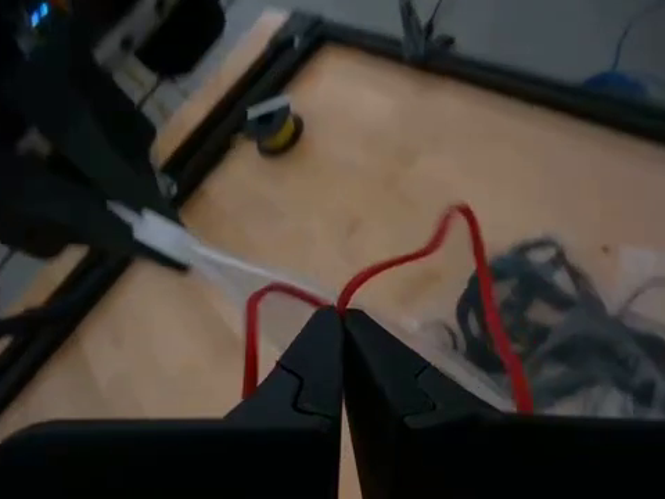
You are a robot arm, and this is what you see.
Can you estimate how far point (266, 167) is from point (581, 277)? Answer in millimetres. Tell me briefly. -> About 355 millimetres apart.
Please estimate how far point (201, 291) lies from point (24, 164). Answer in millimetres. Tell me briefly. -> That's roughly 383 millimetres.
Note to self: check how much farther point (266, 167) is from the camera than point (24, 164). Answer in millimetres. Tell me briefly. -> Roughly 417 millimetres farther from the camera.
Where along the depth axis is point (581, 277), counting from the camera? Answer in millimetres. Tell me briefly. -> Maybe 336 millimetres.
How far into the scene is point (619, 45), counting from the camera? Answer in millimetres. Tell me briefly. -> Close to 1237 millimetres.
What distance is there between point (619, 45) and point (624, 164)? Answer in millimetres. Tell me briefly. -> Around 1125 millimetres.
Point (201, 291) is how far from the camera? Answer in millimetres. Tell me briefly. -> The depth is 503 millimetres.
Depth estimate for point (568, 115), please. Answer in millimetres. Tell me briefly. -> Approximately 399 millimetres.
